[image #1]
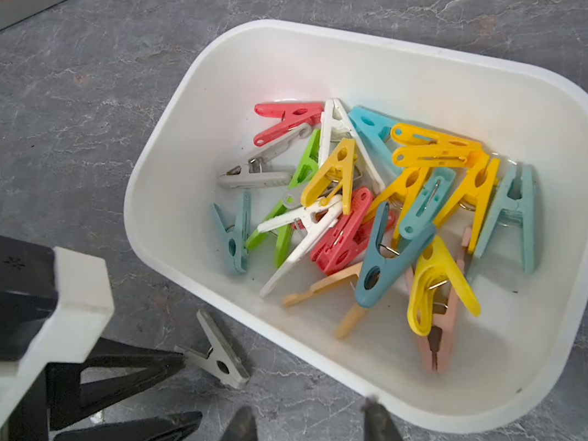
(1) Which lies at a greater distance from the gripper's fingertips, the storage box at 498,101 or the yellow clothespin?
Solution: the storage box
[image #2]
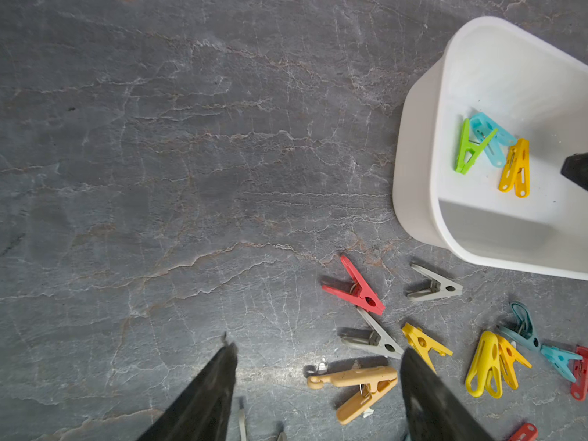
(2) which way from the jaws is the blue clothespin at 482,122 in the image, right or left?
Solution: right
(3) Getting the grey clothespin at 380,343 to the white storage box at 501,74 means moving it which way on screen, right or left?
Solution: right
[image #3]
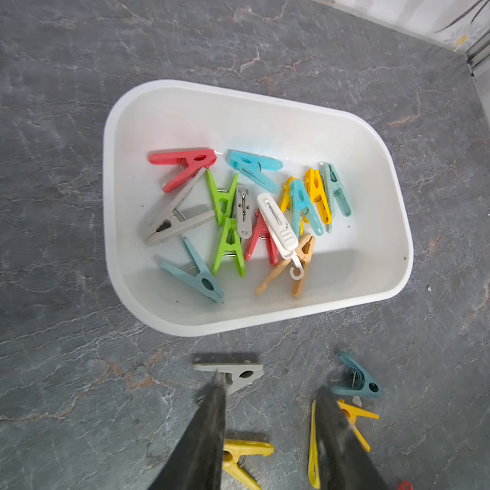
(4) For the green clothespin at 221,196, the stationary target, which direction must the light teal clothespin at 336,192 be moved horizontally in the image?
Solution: left
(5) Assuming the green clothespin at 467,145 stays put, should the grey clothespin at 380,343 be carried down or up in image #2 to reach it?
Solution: up
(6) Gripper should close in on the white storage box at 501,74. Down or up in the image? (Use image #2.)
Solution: up
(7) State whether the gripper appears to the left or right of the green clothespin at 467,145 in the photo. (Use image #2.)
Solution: left
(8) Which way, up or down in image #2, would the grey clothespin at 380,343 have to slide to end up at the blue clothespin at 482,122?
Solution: up
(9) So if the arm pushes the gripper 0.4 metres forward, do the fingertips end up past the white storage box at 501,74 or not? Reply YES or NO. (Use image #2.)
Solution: YES
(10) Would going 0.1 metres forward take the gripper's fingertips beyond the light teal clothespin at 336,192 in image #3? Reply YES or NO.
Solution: NO
